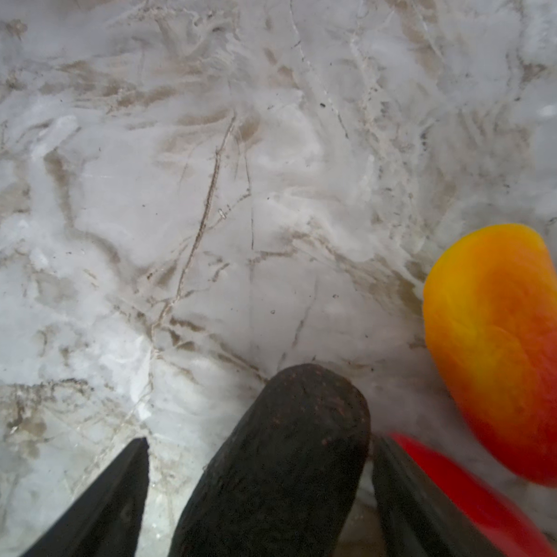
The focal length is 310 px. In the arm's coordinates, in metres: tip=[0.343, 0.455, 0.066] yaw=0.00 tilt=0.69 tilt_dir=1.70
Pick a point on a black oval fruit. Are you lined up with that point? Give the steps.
Black oval fruit: at (286, 458)
Where the gripper would land if lowered straight down: (259, 452)
Error right in the picture ≈ 0.009 m
Error up in the picture ≈ -0.002 m
Picture right, in the arm's axes = (cos(yaw), sin(yaw)) = (cos(0.00), sin(0.00)) = (1.000, 0.000)
Picture up, in the arm's axes = (-sin(yaw), cos(yaw)) = (0.000, 1.000)
Move = error right × picture right + error up × picture up = 0.009 × (1.000, 0.000) + (-0.002) × (0.000, 1.000) = (0.009, -0.002) m
Goal = tip + move = (0.343, 0.455) + (0.009, -0.002) = (0.352, 0.453) m
Length of the move = √(0.009² + (-0.002)²) = 0.009 m
Lined up (within 0.02 m)? 0.009 < 0.02, so yes
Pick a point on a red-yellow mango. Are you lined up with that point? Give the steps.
Red-yellow mango: at (522, 356)
Where the gripper would land if lowered straight down: (259, 452)
Error right in the picture ≈ 0.079 m
Error up in the picture ≈ 0.026 m
Picture right, in the arm's axes = (cos(yaw), sin(yaw)) = (cos(0.00), sin(0.00)) = (1.000, 0.000)
Picture up, in the arm's axes = (-sin(yaw), cos(yaw)) = (0.000, 1.000)
Move = error right × picture right + error up × picture up = 0.079 × (1.000, 0.000) + 0.026 × (0.000, 1.000) = (0.079, 0.026) m
Goal = tip + move = (0.343, 0.455) + (0.079, 0.026) = (0.422, 0.481) m
Length of the move = √(0.079² + 0.026²) = 0.083 m
Lined up (within 0.02 m)? 0.083 ≥ 0.02, so no
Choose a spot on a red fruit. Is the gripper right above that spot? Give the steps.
Red fruit: at (464, 482)
Where the gripper would land if lowered straight down: (259, 452)
Error right in the picture ≈ 0.066 m
Error up in the picture ≈ -0.011 m
Picture right, in the arm's axes = (cos(yaw), sin(yaw)) = (cos(0.00), sin(0.00)) = (1.000, 0.000)
Picture up, in the arm's axes = (-sin(yaw), cos(yaw)) = (0.000, 1.000)
Move = error right × picture right + error up × picture up = 0.066 × (1.000, 0.000) + (-0.011) × (0.000, 1.000) = (0.066, -0.011) m
Goal = tip + move = (0.343, 0.455) + (0.066, -0.011) = (0.409, 0.444) m
Length of the move = √(0.066² + (-0.011)²) = 0.067 m
Lined up (within 0.02 m)? 0.067 ≥ 0.02, so no
